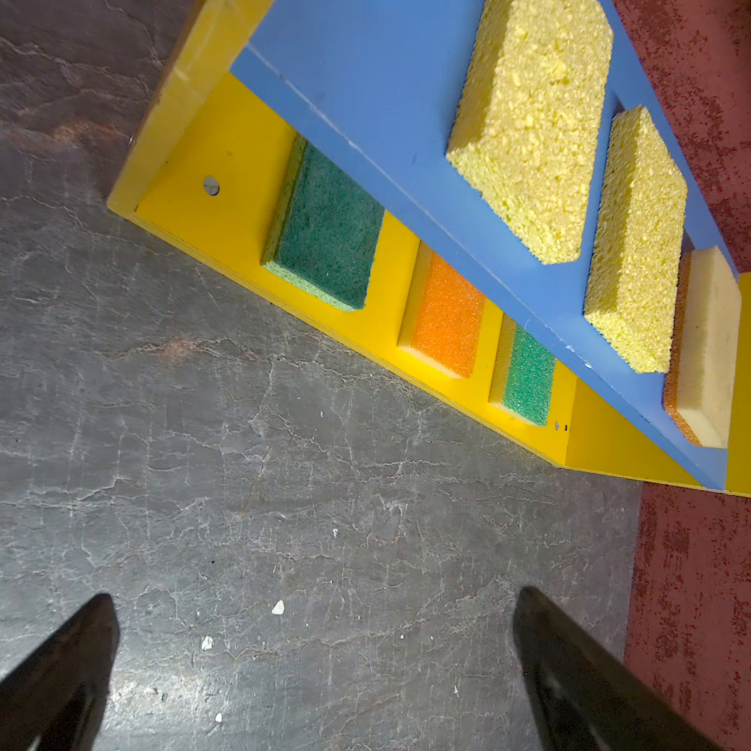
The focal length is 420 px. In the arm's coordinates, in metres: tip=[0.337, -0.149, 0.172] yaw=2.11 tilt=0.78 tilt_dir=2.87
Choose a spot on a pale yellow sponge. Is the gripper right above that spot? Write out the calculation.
Pale yellow sponge: pixel (531, 107)
Where the gripper would land: (133, 487)
Error right in the image ≈ 0.104 m
Error up in the image ≈ 0.148 m
Image right, in the arm's axes = (cos(yaw), sin(yaw)) = (cos(2.11), sin(2.11)) = (-0.513, 0.858)
Image up, in the arm's axes = (-sin(yaw), cos(yaw)) = (-0.858, -0.513)
Move = error right × image right + error up × image up = 0.104 × (-0.513, 0.858) + 0.148 × (-0.858, -0.513) = (-0.180, 0.013) m
Target = tip + move = (0.337, -0.149) + (-0.180, 0.013) = (0.157, -0.136) m
Length of the move = √((-0.180)² + 0.013²) = 0.180 m
Lined up (within 0.02 m)? 0.180 ≥ 0.02, so no
